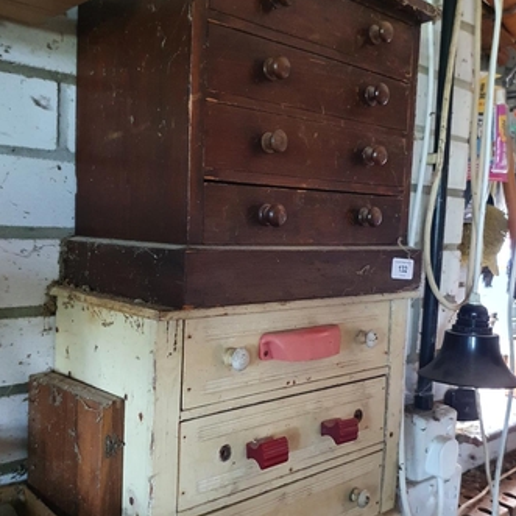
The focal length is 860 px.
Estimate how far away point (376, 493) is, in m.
1.260
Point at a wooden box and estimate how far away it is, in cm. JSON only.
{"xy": [81, 490], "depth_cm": 103.9}
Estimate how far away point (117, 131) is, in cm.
106.6
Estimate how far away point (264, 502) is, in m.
1.090
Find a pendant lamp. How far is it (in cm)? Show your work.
Location: (471, 354)
Opposite edges: (457, 314), (484, 387)
Span in pixels = √((484 - 457)² + (387 - 314)²) = 78 px
True span ≈ 11.8 cm
Depth = focal length × true span / span in pixels = 860 × 11.8 / 78 = 130.1 cm
